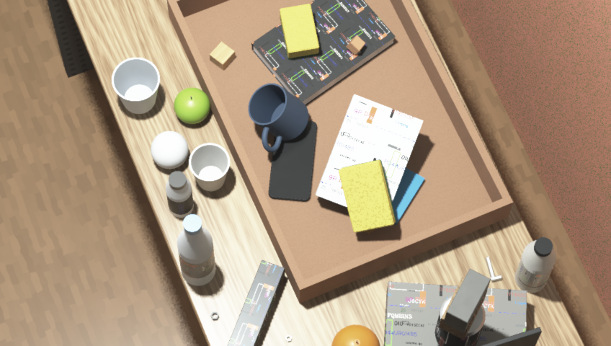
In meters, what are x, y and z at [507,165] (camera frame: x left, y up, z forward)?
(-0.451, 0.017, 4.001)

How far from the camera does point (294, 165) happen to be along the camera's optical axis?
3.17 metres

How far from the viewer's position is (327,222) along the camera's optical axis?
3.14m

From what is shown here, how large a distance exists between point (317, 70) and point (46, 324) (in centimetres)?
99.6

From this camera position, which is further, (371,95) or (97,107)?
(97,107)

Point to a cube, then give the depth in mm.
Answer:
(355, 45), 3206 mm

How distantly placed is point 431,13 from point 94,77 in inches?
31.07

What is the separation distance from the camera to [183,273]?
3071mm

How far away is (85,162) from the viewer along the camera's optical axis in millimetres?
3990

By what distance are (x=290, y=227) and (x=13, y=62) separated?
119.2 centimetres

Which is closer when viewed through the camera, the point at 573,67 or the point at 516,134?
the point at 573,67

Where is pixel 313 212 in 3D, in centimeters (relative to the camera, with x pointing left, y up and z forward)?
(-1.3, -6.9, 314.5)

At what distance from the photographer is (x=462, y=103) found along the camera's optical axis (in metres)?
3.15

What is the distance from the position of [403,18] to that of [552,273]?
89.6cm

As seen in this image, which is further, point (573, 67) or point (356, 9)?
point (573, 67)

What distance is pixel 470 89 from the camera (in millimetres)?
4070

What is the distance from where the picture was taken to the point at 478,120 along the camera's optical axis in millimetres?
4041

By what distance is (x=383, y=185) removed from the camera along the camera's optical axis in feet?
10.06
